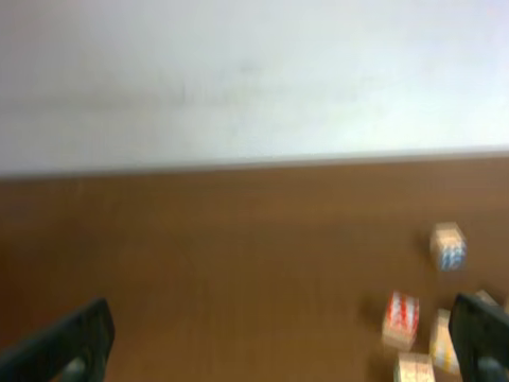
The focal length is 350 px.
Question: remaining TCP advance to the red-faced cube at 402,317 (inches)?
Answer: 7.7 inches

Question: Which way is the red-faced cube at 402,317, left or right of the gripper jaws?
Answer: right

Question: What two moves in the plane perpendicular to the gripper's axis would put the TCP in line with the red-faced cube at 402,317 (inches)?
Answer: 4.9 inches to the right, then 8.1 inches down

